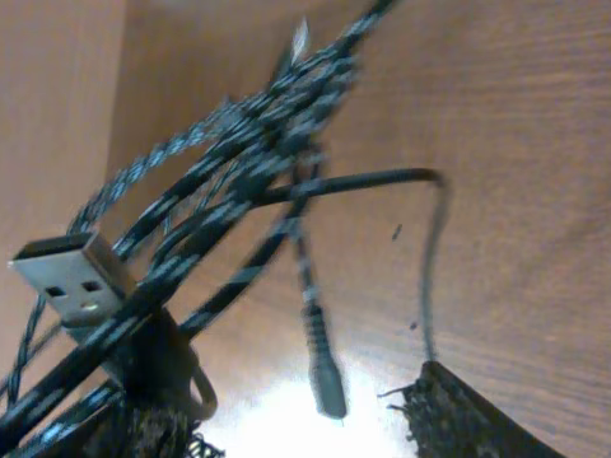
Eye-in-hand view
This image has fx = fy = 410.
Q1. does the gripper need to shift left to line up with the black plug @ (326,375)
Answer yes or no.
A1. no

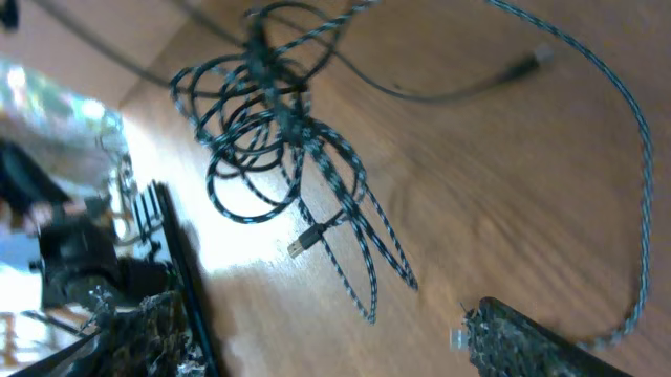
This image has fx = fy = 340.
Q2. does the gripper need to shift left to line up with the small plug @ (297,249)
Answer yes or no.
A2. yes

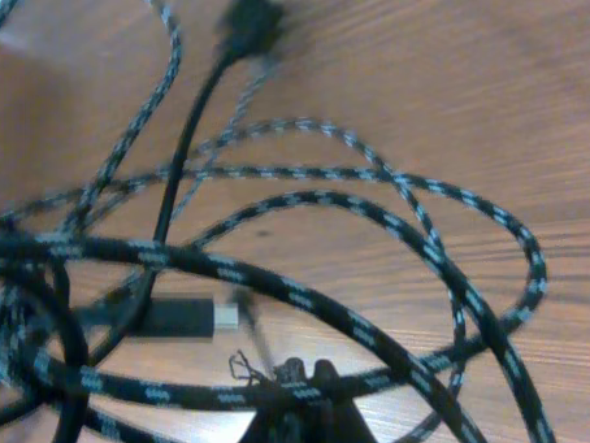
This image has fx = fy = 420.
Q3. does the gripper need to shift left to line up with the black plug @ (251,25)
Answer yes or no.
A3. yes

